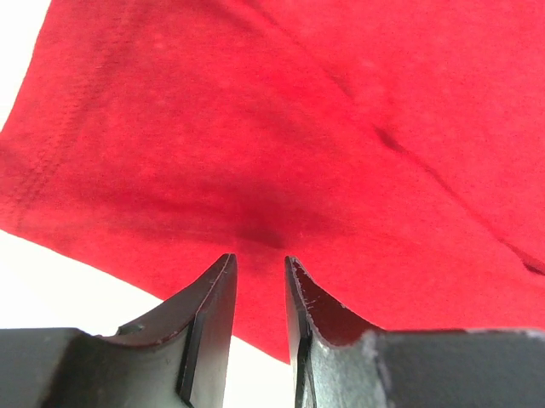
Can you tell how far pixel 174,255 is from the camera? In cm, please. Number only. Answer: 17
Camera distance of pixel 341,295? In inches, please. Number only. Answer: 7
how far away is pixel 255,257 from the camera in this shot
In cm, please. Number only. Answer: 17
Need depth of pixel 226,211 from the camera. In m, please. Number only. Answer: 0.16
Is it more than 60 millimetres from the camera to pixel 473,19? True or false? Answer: True
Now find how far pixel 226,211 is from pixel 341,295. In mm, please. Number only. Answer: 77
